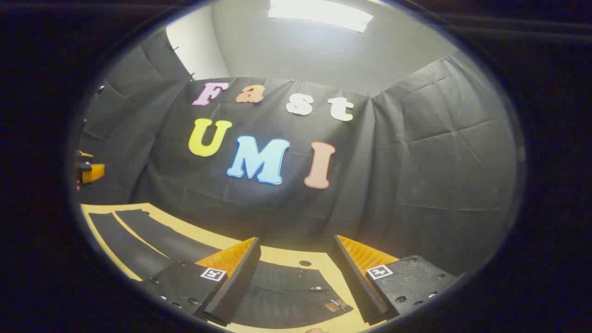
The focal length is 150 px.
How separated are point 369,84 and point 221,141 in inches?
59.70

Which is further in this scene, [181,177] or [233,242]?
[181,177]

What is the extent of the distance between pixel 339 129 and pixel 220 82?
1179mm

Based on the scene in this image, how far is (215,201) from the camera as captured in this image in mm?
734

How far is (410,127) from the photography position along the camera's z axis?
0.560 m

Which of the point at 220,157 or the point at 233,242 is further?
the point at 220,157

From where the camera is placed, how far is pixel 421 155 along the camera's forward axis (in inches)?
18.48

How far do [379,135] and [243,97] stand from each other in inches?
39.74

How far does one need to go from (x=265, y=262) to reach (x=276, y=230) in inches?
11.05

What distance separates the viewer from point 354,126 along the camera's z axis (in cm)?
89.0

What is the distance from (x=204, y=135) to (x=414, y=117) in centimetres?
128.4

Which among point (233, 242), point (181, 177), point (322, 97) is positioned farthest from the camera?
point (322, 97)

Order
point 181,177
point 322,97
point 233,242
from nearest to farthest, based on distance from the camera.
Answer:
point 233,242, point 181,177, point 322,97

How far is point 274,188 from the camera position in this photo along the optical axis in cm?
76.9

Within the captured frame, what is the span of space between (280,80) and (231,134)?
2.219ft

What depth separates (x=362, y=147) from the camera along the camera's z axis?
2.695 feet

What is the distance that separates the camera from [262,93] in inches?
37.81

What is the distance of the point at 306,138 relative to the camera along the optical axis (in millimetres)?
855

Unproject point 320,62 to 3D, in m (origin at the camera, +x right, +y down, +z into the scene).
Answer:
(0.246, -1.290, 1.143)

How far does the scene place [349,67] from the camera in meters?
1.082

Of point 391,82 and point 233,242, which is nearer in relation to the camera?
point 233,242

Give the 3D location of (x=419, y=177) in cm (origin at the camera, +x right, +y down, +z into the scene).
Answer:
(51.3, 3.4, 46.1)

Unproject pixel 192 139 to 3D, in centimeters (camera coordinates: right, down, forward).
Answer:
(-74.0, -25.0, 83.0)
